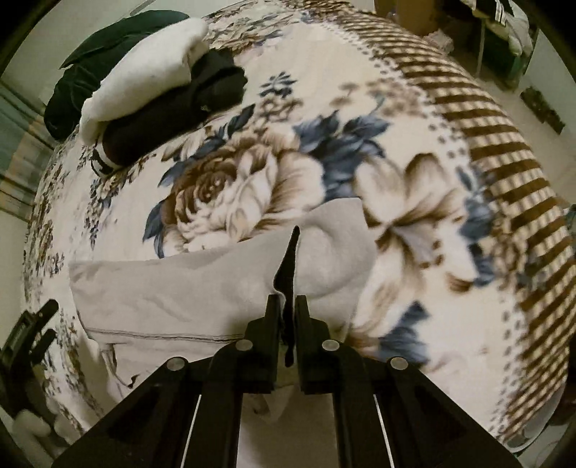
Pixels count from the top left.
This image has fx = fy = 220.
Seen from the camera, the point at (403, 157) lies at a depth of 17.9 cm.
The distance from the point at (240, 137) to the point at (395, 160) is 17.4 cm.
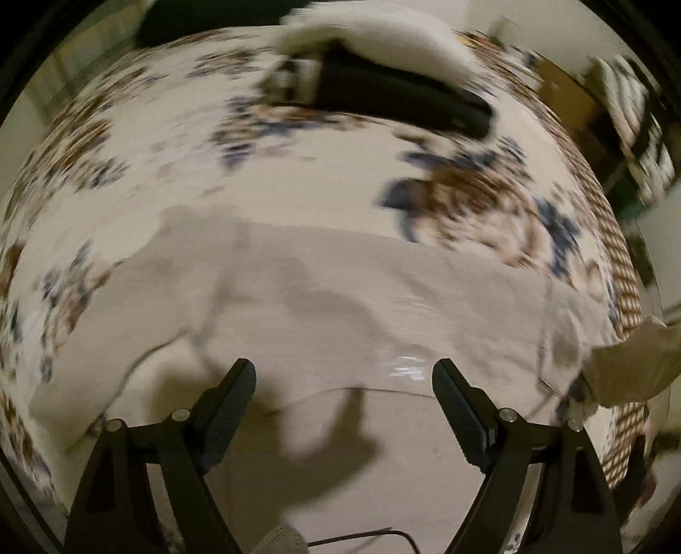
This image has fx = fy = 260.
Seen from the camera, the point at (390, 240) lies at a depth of 20.4 cm.
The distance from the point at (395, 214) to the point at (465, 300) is 9.9 cm.
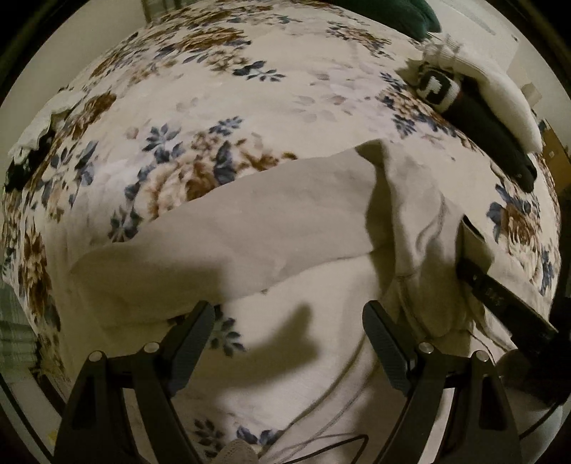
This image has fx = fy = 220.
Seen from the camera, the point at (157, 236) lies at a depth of 16.2 cm.
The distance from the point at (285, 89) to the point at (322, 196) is 17.6 cm.
